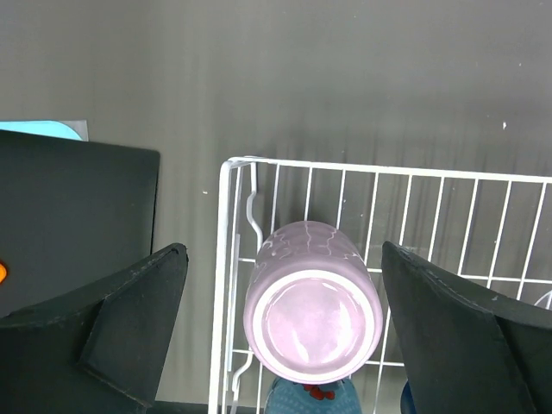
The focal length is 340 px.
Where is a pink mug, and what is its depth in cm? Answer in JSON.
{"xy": [313, 321], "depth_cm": 19.6}
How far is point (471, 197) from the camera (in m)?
0.309
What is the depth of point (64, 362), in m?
0.069
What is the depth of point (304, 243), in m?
0.224
